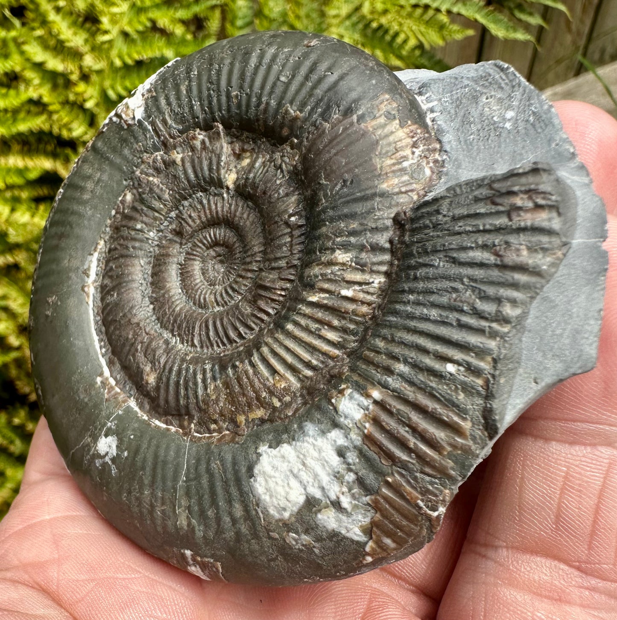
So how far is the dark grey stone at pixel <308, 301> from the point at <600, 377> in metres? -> 0.042 m
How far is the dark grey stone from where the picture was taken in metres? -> 0.096 m
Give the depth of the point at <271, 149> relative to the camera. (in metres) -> 0.104 m
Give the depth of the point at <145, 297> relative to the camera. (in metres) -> 0.108 m
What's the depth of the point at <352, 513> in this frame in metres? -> 0.094 m
